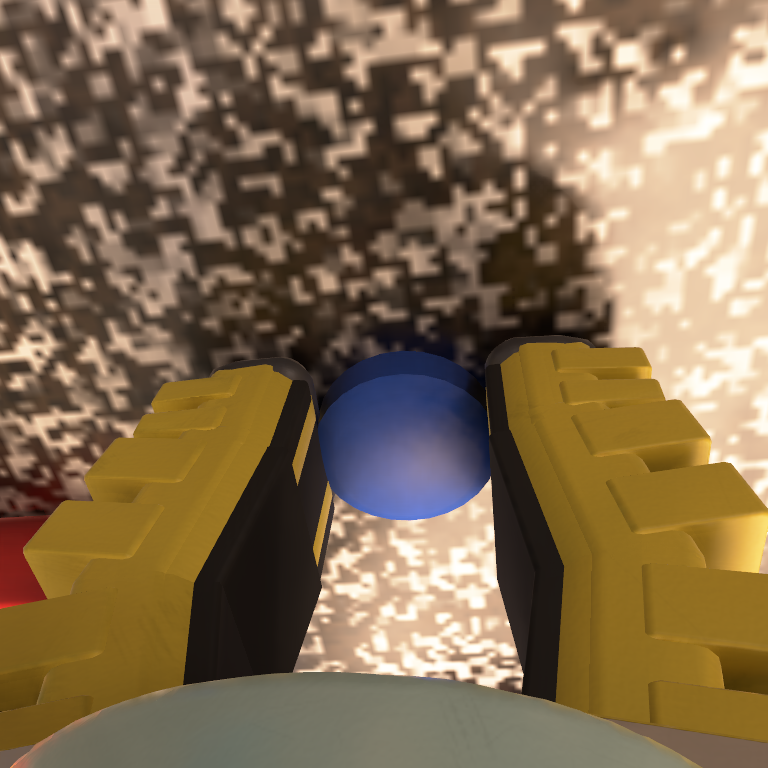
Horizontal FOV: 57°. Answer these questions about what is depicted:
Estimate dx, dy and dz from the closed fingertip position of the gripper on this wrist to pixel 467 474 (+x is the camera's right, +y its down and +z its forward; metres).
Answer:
(0.011, 0.002, 0.005)

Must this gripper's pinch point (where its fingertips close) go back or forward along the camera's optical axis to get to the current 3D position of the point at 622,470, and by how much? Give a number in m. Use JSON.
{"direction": "back", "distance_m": 0.034}

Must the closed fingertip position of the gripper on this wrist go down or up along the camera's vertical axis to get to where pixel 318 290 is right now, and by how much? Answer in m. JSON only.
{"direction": "up", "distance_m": 0.029}

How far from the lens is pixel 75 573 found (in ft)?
0.279

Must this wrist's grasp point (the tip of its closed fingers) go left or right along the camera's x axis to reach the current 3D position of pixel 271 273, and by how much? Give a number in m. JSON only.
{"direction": "left", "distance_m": 0.021}

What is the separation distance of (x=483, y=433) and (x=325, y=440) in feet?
0.088

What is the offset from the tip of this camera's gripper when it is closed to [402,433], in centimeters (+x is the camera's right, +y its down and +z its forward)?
(0.0, -0.5, 0.1)

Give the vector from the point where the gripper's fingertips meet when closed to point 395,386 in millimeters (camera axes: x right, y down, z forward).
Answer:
(-1, -13, -3)

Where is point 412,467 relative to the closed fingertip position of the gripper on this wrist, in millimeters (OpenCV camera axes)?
(2, 1, 5)

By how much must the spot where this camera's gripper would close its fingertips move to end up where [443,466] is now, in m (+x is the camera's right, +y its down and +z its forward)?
(0.007, 0.001, 0.004)

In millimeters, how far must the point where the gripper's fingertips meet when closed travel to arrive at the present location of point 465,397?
15

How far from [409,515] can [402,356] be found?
30 mm

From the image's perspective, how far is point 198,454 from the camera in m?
0.097

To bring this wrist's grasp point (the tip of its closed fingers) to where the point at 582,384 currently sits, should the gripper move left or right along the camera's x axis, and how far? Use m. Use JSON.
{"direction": "right", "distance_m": 0.025}

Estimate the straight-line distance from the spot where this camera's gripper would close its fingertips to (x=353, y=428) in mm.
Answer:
10

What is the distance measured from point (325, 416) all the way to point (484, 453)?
28 millimetres

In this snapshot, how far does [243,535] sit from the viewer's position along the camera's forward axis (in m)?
0.087

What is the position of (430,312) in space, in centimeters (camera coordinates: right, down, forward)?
(0.8, -1.2, 11.8)

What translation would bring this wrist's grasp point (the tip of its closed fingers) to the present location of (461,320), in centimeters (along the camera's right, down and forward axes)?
(1.0, -2.4, 0.1)

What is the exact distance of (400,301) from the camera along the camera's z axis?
117mm
